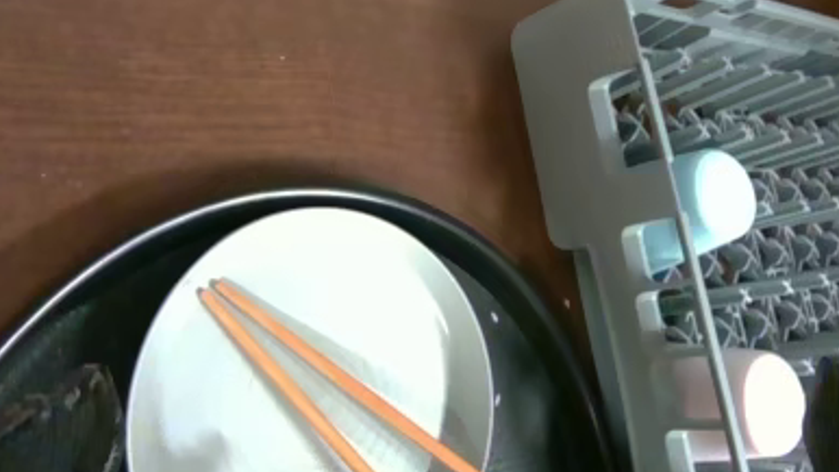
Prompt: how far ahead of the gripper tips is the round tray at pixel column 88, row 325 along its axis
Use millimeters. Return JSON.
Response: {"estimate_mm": 165}

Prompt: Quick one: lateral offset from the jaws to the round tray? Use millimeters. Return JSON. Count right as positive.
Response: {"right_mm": -162}

